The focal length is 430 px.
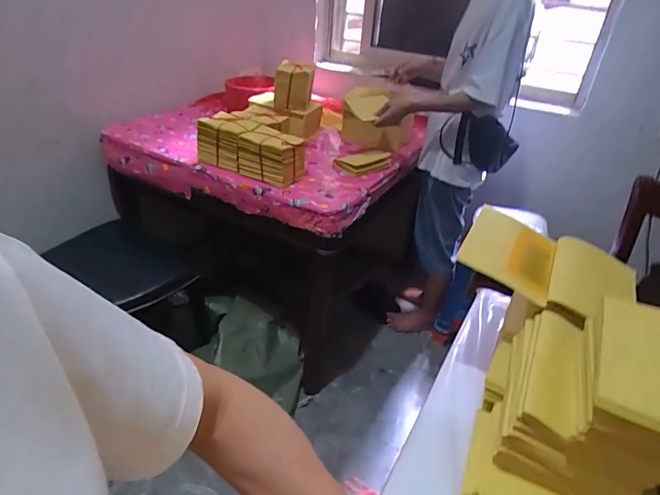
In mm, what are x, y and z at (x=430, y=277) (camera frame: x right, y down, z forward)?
(491, 148, 2106)

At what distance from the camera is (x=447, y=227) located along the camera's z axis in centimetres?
176.2

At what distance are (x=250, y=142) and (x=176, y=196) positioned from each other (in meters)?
0.377

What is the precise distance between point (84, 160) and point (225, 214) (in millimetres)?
717

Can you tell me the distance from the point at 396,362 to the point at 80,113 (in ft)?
5.180

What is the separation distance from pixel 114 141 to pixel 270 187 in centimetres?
67.9

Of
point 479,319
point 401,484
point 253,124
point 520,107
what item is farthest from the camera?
point 520,107

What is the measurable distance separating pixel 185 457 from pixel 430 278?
1.310m

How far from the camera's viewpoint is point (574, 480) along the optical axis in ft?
1.318

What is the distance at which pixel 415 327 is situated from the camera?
2.040 metres

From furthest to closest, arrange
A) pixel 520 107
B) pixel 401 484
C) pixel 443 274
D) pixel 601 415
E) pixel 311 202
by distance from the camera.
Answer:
pixel 443 274, pixel 520 107, pixel 311 202, pixel 401 484, pixel 601 415

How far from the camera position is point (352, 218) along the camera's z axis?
4.079ft

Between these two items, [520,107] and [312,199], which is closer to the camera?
[312,199]

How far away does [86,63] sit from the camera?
5.148ft

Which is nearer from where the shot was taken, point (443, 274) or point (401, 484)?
point (401, 484)

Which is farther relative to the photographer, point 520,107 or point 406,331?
point 406,331

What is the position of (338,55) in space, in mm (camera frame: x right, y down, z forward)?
(45, -1016, 2274)

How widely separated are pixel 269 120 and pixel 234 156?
178 mm

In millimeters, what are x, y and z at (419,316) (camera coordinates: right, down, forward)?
(428, 327, 2044)

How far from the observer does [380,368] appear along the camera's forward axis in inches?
71.32

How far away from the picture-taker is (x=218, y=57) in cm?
126.4

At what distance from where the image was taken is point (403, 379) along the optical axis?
1.761 metres

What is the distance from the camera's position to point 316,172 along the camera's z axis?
1.476m
